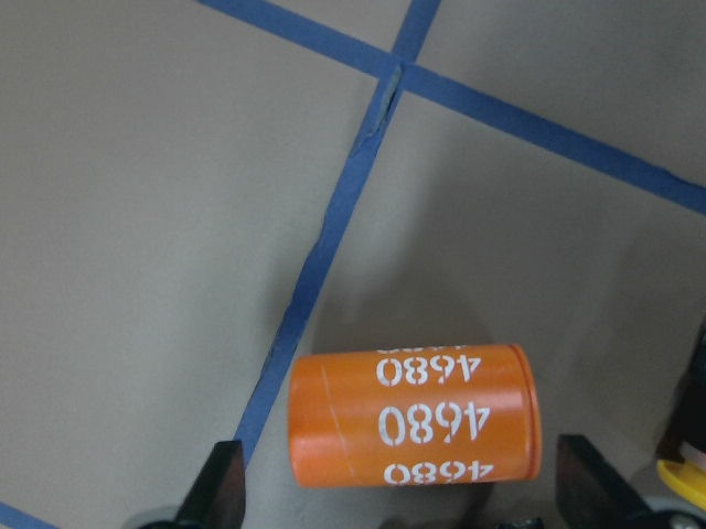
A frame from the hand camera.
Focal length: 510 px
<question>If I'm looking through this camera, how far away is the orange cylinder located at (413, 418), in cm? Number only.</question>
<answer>16</answer>
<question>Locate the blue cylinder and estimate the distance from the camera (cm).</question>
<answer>no blue cylinder visible</answer>
